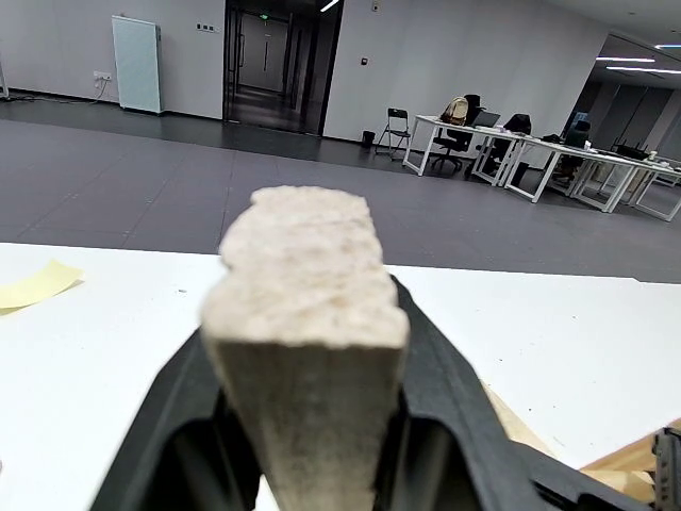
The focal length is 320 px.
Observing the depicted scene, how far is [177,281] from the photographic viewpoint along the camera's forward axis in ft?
1.232

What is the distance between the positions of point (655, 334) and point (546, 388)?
0.291 metres

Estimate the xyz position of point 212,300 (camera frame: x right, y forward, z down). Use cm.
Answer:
(-1.9, 5.1, 0.5)

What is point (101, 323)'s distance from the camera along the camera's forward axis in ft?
0.985

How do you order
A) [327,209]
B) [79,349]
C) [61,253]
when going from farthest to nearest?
1. [61,253]
2. [79,349]
3. [327,209]

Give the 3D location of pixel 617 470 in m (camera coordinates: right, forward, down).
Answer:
(0.224, 0.253, 0.161)

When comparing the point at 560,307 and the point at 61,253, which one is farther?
the point at 560,307

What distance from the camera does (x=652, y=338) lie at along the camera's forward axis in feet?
1.543

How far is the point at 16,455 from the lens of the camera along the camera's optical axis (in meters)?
0.198

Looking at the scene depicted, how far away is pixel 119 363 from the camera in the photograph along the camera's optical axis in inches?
10.59

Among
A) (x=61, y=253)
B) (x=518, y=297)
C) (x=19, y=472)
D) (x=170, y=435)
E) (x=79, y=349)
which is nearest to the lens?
(x=170, y=435)

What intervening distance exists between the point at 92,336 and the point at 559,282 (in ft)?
2.191

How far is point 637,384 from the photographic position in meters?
0.377

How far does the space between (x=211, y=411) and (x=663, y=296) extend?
33.30 inches

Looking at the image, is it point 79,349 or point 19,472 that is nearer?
point 19,472

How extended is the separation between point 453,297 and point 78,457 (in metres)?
0.428

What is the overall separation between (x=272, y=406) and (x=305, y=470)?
0.018 metres

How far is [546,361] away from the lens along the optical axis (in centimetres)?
38.1

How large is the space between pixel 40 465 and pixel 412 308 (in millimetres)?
264

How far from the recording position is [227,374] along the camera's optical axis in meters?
0.051

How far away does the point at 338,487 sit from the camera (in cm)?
6.4

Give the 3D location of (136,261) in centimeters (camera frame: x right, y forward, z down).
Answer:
(-24.1, 39.2, -0.7)

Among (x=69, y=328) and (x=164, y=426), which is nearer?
(x=164, y=426)
